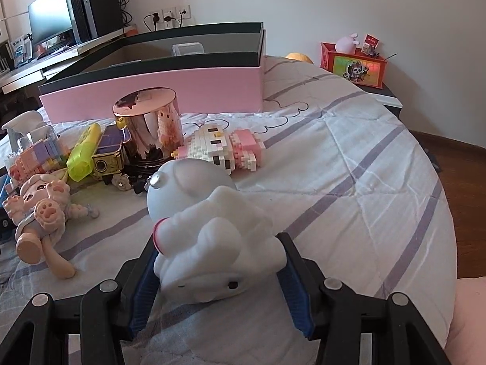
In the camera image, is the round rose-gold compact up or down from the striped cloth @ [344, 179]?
up
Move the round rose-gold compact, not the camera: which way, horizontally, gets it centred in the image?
right
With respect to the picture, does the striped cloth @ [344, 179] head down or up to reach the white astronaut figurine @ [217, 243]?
down
